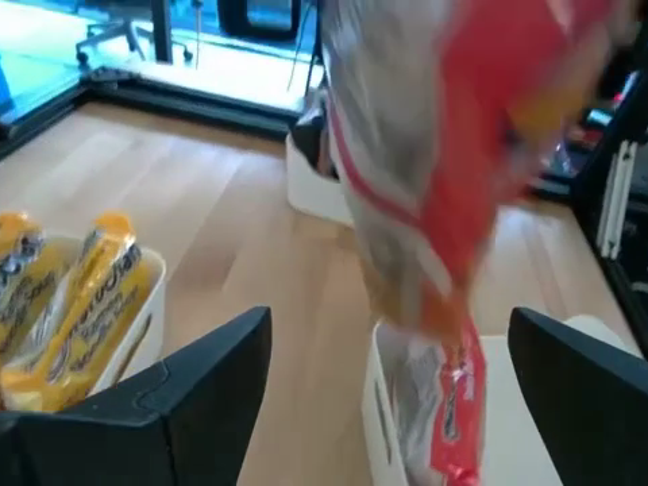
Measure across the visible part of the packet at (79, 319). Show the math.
Real size ~ 4.6 cm
Opposite edges: (53, 303), (118, 344)
Size in pixels = sqrt((118 - 53)**2 + (344 - 303)**2) = 77 px
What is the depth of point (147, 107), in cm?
62.7
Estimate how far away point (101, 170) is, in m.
0.507
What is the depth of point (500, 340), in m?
0.422
